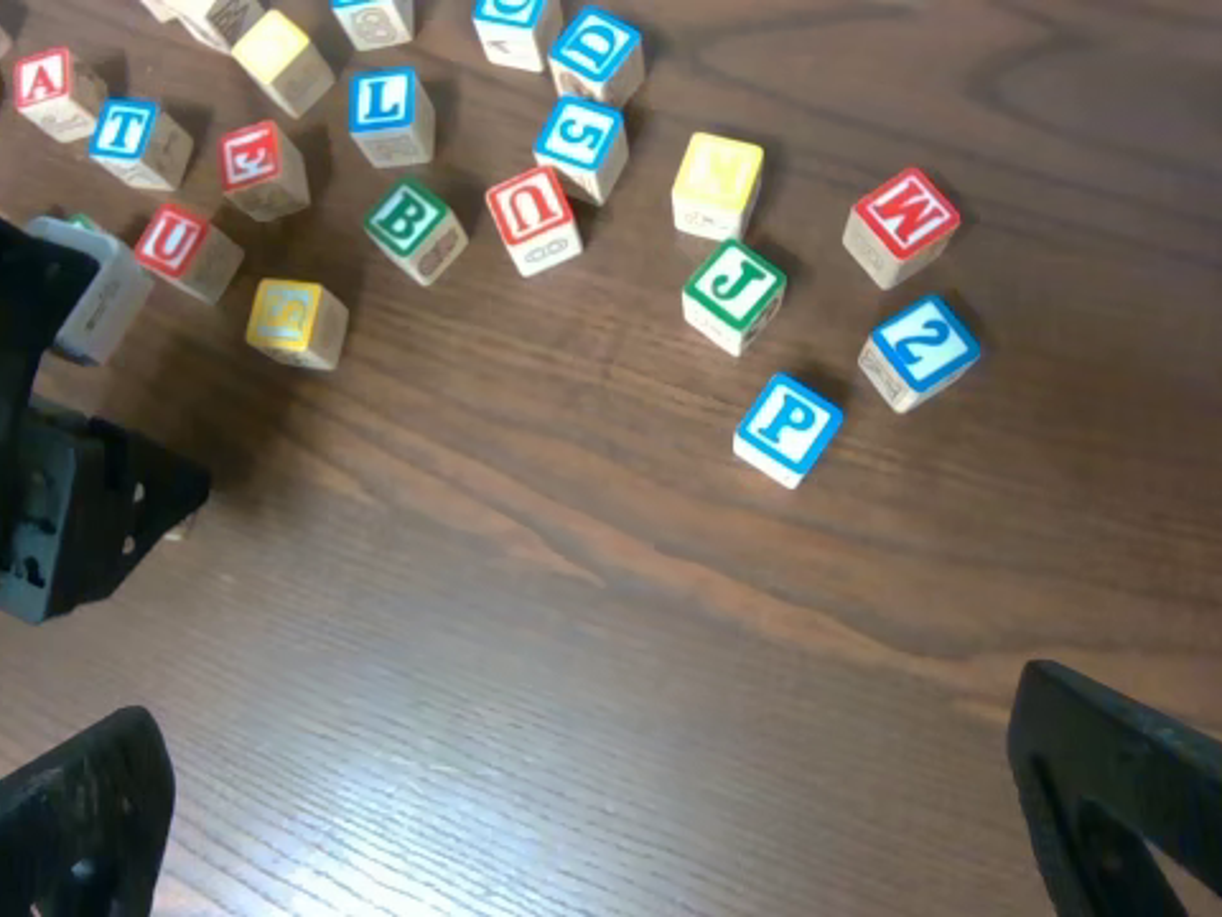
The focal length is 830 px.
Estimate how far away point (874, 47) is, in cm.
36.7
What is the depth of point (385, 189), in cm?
39.4
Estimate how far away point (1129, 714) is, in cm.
7.8
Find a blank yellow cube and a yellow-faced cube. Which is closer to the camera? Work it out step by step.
Blank yellow cube: pixel (276, 52), depth ≈ 38.4 cm
Yellow-faced cube: pixel (716, 187), depth ≈ 33.3 cm
Depths: 33.3 < 38.4
Closer: yellow-faced cube
